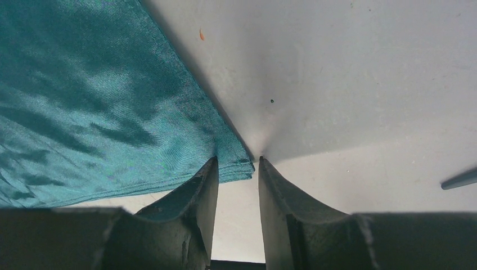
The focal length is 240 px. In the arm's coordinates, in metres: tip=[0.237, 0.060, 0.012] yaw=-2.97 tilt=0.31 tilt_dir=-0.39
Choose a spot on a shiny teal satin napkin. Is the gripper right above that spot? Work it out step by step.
Shiny teal satin napkin: pixel (113, 126)
Spot straight below the gripper: (238, 161)
Gap right in the image ≈ -0.084 m
Gap up in the image ≈ 0.011 m
Image right, in the arm's axes = (cos(yaw), sin(yaw)) = (cos(-2.97), sin(-2.97)) = (-0.985, -0.171)
Image up, in the arm's axes = (-sin(yaw), cos(yaw)) = (0.171, -0.985)
Move = gap right · image right + gap up · image up = -0.084 · (-0.985, -0.171) + 0.011 · (0.171, -0.985) = (0.085, 0.004) m
Goal = tip + move = (0.237, 0.060) + (0.085, 0.004) = (0.322, 0.064) m
Length of the move = √(0.085² + 0.004²) = 0.085 m
Lined up (within 0.02 m)? 0.085 ≥ 0.02, so no
